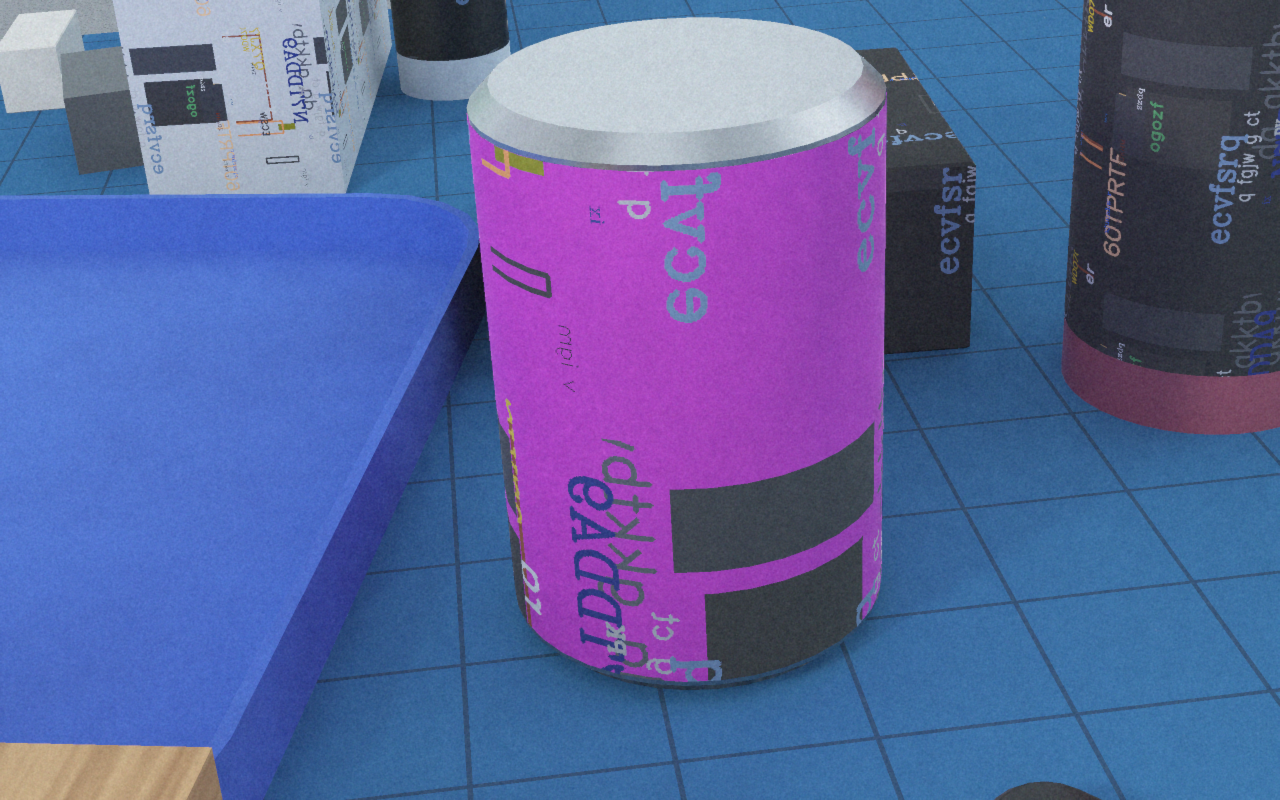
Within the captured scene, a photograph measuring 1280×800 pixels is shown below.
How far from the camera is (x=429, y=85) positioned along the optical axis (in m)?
0.66

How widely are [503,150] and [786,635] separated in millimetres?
104

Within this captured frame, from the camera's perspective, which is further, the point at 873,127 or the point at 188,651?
the point at 188,651

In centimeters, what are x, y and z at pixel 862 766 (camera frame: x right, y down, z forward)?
(3.9, 6.4, 31.6)

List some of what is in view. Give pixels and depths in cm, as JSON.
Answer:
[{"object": "can", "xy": [687, 341], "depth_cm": 30.0}]

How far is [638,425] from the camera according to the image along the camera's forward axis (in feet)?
1.01

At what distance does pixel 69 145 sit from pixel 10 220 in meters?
0.11

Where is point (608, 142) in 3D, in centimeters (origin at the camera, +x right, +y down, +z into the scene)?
(-0.5, -4.1, 28.9)

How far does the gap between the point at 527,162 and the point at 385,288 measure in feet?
0.71

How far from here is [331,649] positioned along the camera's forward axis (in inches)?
14.03

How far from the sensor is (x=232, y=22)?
0.55 meters

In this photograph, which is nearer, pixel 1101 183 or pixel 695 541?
pixel 695 541

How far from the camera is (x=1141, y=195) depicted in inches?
15.59

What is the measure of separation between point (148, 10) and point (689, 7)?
27.2 centimetres

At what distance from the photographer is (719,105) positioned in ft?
0.98

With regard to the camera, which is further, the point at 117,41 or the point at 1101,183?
the point at 117,41

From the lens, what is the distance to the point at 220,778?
11.75 inches

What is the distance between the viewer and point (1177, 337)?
1.329 ft
